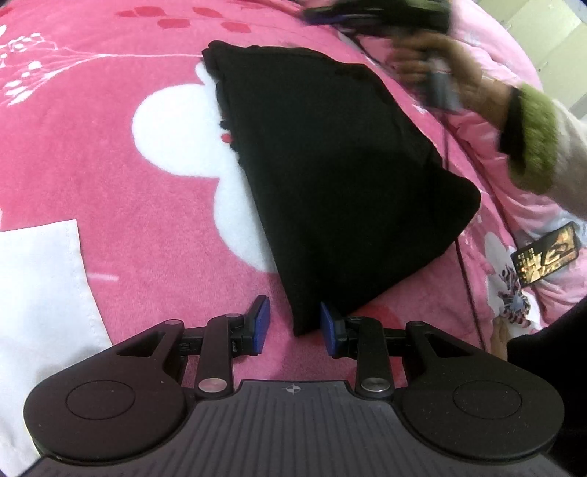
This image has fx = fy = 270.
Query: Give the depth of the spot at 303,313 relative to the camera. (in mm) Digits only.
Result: 165
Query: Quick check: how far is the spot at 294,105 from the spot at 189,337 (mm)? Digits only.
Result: 224
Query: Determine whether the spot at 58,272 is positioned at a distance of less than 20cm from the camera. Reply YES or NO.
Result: YES.
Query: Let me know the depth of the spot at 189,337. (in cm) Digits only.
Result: 9.0
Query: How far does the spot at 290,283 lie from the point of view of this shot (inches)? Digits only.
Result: 6.6
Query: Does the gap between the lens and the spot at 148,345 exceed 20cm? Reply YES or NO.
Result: NO.
